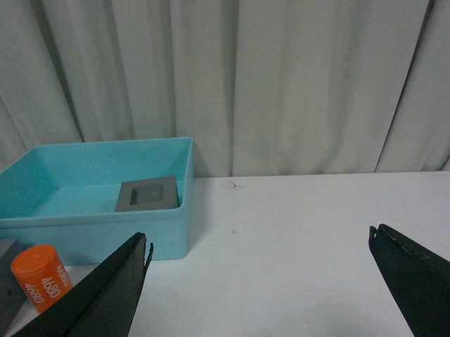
(1) do i go right to grab the box at pixel 91,227? Yes or no?
Solution: no
(2) How much does the wrist need to advance for the fingertips to be even with the box at pixel 91,227 (cm)? No need to be exact.
Solution: approximately 21 cm
